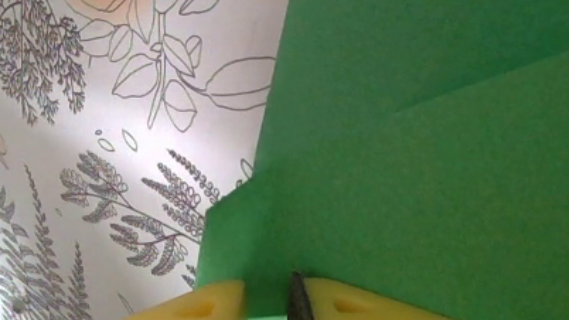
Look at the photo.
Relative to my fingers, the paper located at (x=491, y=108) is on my right.
